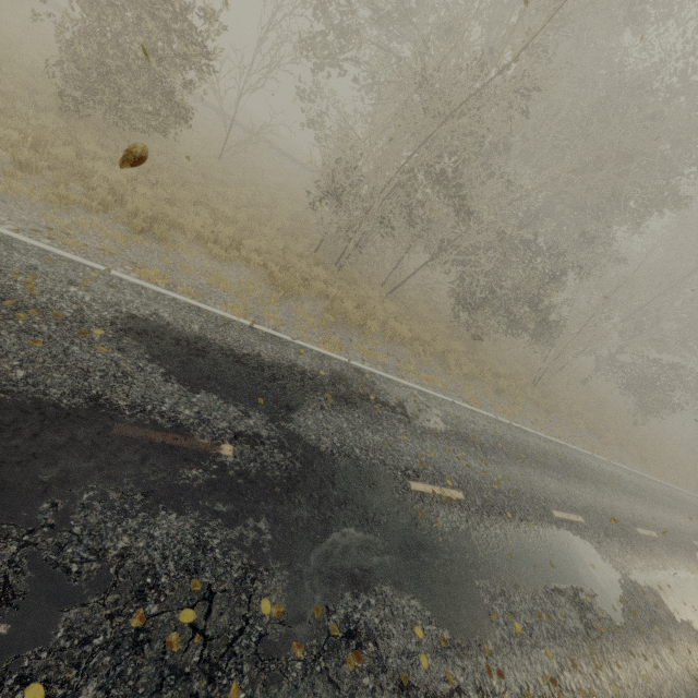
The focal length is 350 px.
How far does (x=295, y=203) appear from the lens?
1969 centimetres

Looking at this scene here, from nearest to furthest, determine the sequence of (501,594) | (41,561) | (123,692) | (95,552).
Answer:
1. (123,692)
2. (41,561)
3. (95,552)
4. (501,594)

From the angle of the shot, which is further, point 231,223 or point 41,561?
point 231,223

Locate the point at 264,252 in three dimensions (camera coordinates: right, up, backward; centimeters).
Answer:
(-295, 337, -1219)

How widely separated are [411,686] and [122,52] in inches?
628

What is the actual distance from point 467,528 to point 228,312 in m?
6.68

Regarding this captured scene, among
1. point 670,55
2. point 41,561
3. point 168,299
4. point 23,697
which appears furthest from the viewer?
point 670,55

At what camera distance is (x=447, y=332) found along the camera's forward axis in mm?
16453

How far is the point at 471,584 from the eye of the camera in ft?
18.7

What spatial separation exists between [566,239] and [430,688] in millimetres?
20485

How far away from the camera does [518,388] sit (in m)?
17.1

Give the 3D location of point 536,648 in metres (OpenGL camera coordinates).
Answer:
(2.95, -4.71, -5.50)

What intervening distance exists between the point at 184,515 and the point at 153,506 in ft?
1.17

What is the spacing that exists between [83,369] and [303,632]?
4262mm

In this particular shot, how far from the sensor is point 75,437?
13.1ft

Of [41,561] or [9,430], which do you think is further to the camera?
[9,430]

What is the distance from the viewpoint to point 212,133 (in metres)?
21.0

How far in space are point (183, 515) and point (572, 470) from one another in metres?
12.9

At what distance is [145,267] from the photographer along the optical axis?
7.61 meters

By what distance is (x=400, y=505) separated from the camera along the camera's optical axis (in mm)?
6102

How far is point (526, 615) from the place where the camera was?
588 cm

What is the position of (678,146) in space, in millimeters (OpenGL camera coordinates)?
(12400, 7604, -13117)

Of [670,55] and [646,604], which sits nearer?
[646,604]
